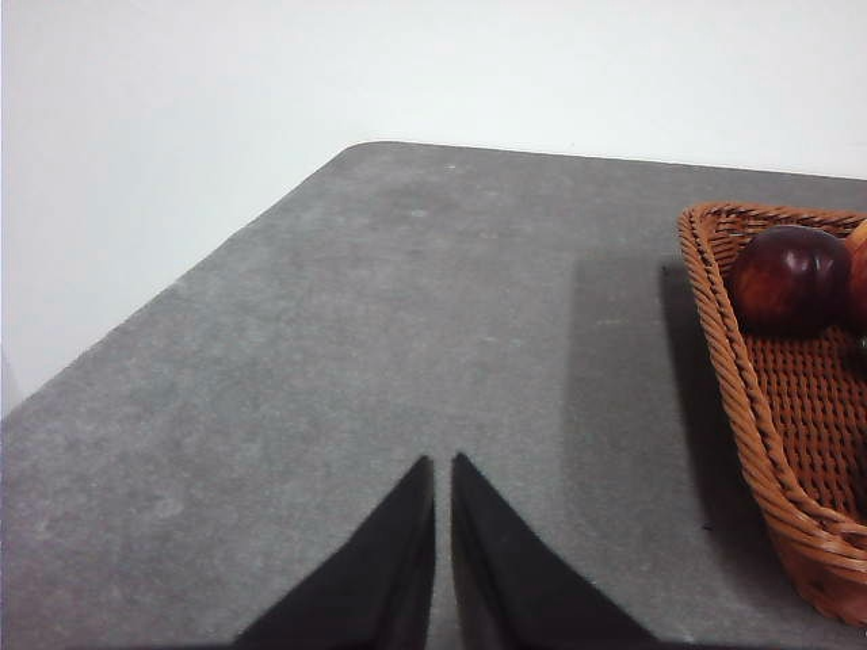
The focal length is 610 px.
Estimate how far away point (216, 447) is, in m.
0.291
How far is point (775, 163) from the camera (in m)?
0.692
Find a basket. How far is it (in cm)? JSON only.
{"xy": [793, 392], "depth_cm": 32.3}
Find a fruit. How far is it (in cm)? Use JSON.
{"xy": [790, 274], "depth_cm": 33.5}
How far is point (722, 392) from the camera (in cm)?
25.0
